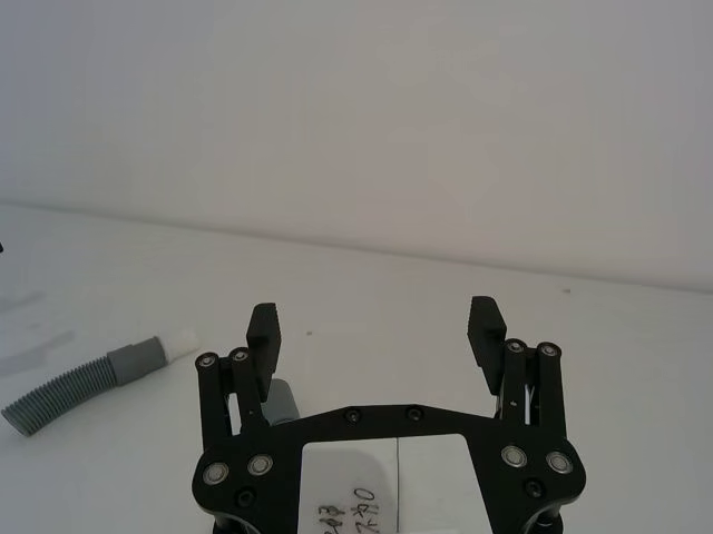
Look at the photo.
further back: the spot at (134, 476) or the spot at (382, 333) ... spot at (382, 333)
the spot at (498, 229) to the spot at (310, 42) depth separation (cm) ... 6
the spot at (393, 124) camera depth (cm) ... 41
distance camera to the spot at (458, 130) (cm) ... 40
